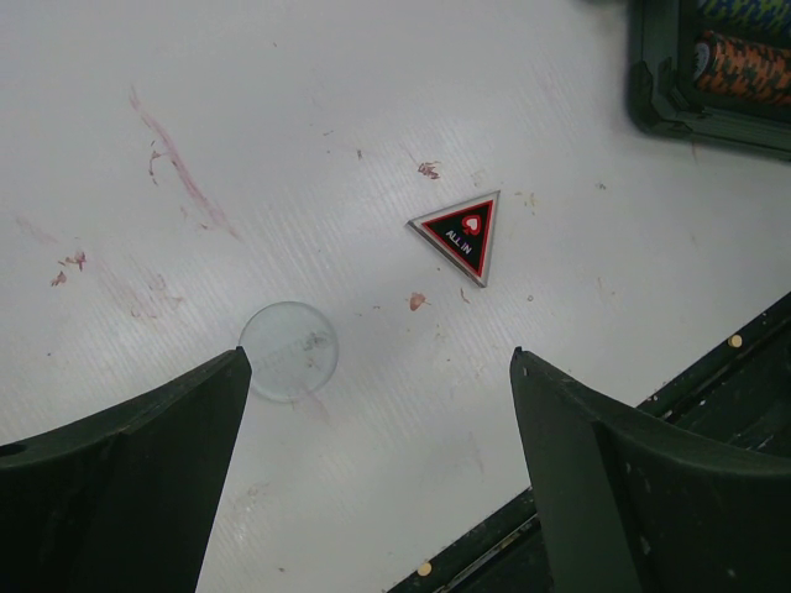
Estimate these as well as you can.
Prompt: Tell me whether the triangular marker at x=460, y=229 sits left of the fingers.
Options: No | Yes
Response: No

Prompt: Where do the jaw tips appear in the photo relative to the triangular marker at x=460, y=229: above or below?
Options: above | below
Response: below

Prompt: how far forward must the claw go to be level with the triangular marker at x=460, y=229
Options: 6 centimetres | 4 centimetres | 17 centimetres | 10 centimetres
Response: 17 centimetres

